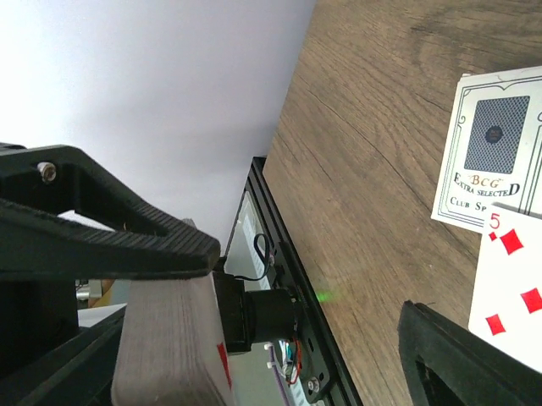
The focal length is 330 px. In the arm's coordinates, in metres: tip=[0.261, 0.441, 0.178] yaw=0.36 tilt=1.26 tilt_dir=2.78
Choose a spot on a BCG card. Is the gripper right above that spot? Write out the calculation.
BCG card: pixel (492, 161)
Going straight down, the gripper lands at: (274, 322)
Offset right in the image: about -0.018 m (as if seen from straight overhead; perspective puts the point's pixel right of the landing spot)
Offset up in the image: about 0.077 m
Image right, in the arm's axes = (cos(yaw), sin(yaw)) = (cos(0.36), sin(0.36)) = (0.936, 0.352)
Image up, in the arm's axes = (-sin(yaw), cos(yaw)) = (-0.352, 0.936)
Move = offset right * image right + offset up * image up = -0.018 * (0.936, 0.352) + 0.077 * (-0.352, 0.936) = (-0.044, 0.066) m
Goal = tip + move = (0.261, 0.441) + (-0.044, 0.066) = (0.217, 0.507) m
Distance to move = sqrt((-0.044)^2 + 0.066^2) = 0.079 m
Lined up (within 0.02 m)? 0.079 >= 0.02, so no
